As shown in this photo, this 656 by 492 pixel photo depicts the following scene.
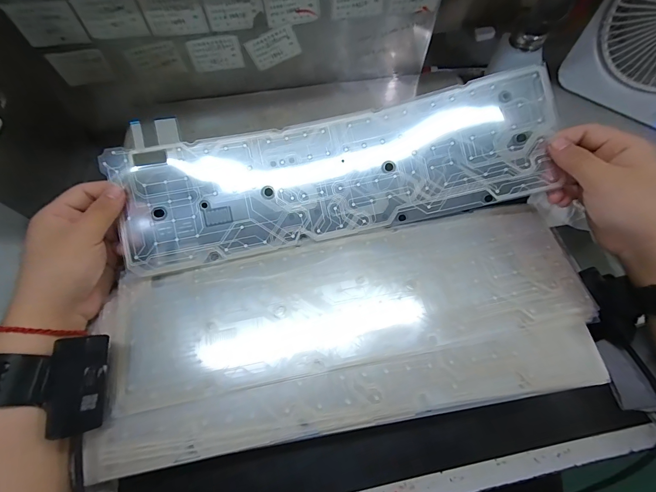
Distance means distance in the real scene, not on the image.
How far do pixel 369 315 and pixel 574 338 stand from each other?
0.183m

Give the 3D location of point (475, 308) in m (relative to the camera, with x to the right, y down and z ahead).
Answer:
(0.136, 0.057, 0.290)

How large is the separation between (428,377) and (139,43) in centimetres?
45.4

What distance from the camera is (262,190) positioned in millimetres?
317

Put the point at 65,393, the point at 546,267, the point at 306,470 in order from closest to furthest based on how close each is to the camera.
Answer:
1. the point at 65,393
2. the point at 306,470
3. the point at 546,267

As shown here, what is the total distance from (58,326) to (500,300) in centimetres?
38.5

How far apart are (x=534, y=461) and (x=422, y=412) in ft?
0.372

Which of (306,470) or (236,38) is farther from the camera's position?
(236,38)

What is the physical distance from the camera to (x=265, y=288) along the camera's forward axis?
300 millimetres

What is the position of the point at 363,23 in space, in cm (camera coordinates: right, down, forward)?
(4.2, -26.1, 36.8)

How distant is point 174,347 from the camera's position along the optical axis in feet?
0.901

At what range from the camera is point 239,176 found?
0.316m

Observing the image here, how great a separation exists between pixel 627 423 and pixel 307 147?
0.392 m

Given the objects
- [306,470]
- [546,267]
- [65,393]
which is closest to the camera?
[65,393]

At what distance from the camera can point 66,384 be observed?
23.2cm

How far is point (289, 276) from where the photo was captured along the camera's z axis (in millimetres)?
304

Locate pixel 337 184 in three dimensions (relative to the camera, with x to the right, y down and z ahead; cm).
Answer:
(1.0, -6.3, 32.2)

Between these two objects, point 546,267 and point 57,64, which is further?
point 57,64

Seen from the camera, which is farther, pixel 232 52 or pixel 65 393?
pixel 232 52

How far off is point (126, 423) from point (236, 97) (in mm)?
387

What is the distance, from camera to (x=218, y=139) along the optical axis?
0.318 m

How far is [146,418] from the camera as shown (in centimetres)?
25.1

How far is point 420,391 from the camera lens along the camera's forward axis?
26.2cm
